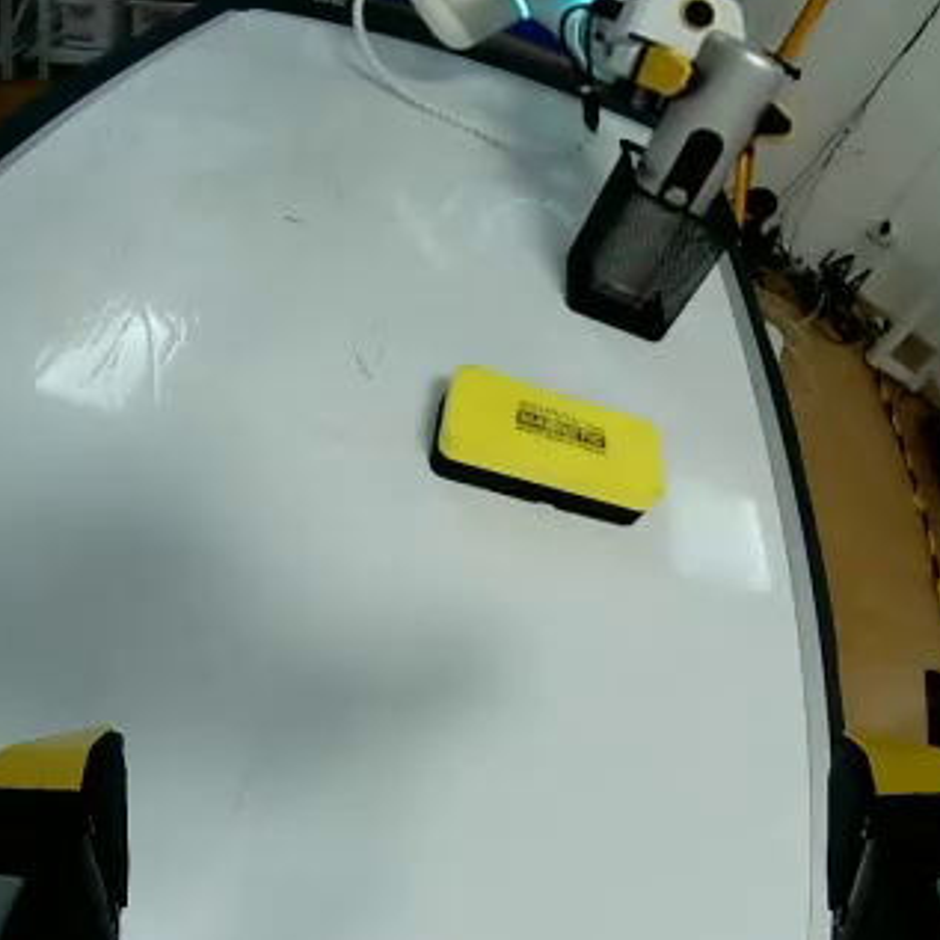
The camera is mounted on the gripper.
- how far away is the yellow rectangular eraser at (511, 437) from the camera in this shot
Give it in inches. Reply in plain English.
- The yellow rectangular eraser at (511, 437) has a depth from the camera of 11.1 inches.
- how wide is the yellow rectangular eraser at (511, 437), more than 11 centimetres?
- no
